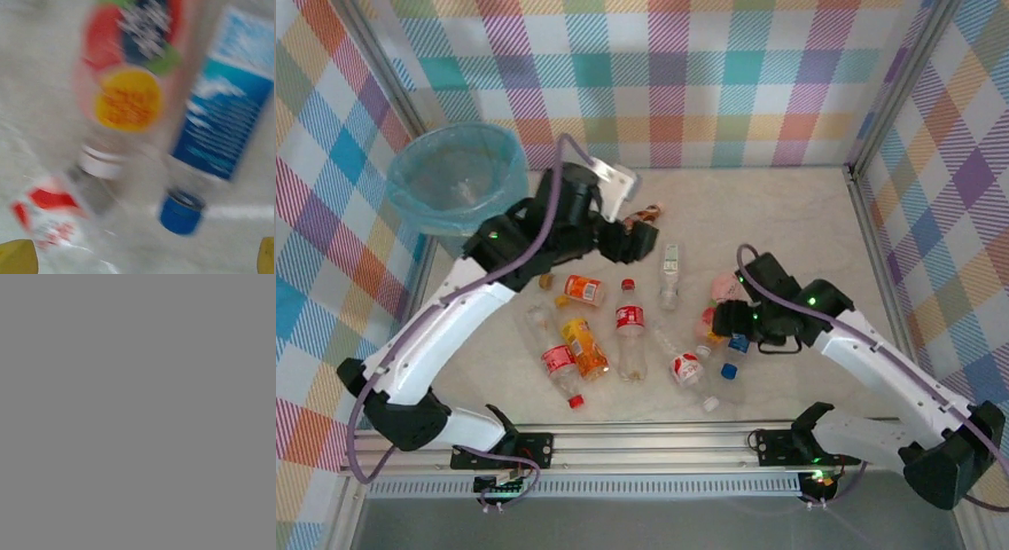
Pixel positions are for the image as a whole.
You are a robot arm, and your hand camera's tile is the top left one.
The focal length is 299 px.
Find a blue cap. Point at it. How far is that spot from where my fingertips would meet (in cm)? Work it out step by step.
Where the fingertips would meet: at (146, 254), depth ≈ 9.3 cm
Blue cap: at (182, 211), depth ≈ 20.3 cm
Forward = object depth - fingertip depth = 20.3 - 9.3 = 11.0 cm
Right of the fingertips ≈ 2.6 cm
Down from the fingertips ≈ 1.2 cm
Total distance = sqrt(forward^2 + right^2 + down^2) = sqrt(11.0^2 + 2.6^2 + 1.2^2) = 11.4 cm
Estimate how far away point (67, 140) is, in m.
0.260
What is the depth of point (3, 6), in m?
0.221
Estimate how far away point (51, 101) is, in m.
0.257
